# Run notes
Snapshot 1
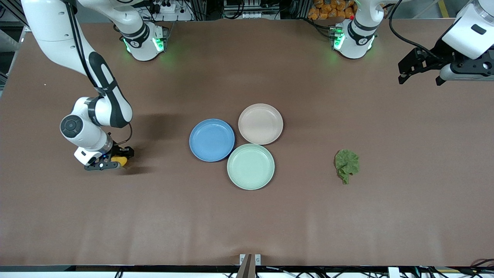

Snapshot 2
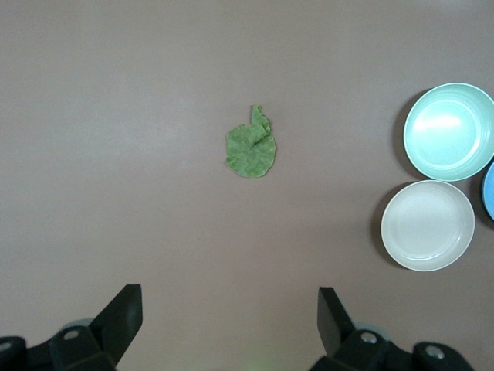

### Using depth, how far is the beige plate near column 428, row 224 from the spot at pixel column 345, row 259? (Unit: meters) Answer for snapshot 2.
0.192

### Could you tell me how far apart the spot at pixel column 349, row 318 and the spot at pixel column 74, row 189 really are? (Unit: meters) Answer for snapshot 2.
0.679

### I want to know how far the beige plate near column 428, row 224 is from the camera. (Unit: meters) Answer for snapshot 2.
0.641

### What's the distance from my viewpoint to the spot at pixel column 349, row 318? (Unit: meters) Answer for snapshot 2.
0.120

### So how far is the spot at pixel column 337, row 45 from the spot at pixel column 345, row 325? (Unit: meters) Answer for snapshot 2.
0.619

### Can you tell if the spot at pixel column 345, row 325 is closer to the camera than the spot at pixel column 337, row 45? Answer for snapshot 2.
Yes.

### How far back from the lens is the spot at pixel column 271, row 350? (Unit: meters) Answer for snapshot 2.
0.690

